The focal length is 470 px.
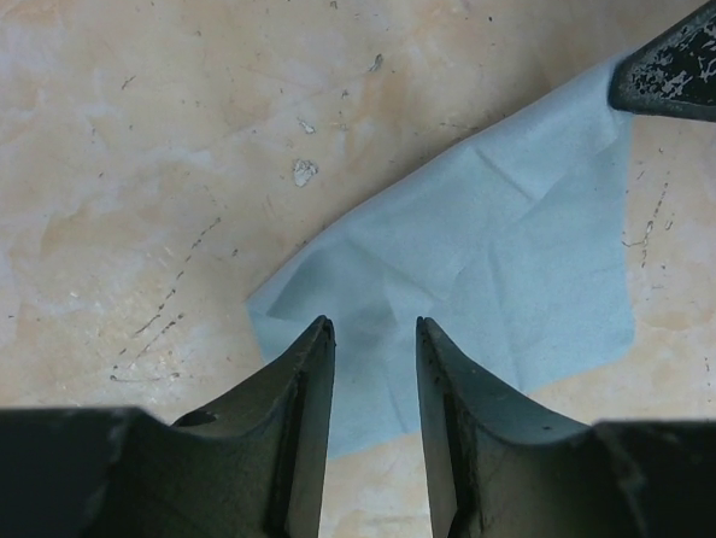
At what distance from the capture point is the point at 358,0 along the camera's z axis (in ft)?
0.50

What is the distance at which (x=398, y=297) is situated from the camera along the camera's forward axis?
0.534ft

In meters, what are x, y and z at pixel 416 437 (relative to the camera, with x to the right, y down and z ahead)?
(0.022, 0.064, 0.178)

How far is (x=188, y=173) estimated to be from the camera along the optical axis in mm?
157

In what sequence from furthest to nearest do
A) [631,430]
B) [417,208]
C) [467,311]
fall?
[467,311], [417,208], [631,430]

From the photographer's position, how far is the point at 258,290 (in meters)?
0.17

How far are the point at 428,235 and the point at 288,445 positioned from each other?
0.10 meters

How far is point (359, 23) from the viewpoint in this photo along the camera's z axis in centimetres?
15.4

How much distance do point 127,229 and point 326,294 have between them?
2.73 inches

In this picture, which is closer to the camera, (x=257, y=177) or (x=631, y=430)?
(x=631, y=430)

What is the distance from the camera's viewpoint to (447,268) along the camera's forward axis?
15.9 centimetres

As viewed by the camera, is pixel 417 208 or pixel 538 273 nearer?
pixel 417 208

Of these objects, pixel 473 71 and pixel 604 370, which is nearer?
pixel 473 71

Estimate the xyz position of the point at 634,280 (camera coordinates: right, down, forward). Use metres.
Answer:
(0.106, 0.004, 0.175)

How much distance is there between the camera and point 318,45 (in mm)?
154

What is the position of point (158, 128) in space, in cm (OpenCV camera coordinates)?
(-6.5, -4.6, 15.4)

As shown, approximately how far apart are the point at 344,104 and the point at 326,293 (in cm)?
6.4

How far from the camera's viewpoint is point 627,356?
180 millimetres

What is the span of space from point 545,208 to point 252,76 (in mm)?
110

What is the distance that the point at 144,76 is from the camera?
0.15 metres

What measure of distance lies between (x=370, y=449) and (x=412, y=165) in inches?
4.16

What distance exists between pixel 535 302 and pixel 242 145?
118 mm

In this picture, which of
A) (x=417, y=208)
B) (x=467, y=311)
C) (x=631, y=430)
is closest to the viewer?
(x=631, y=430)
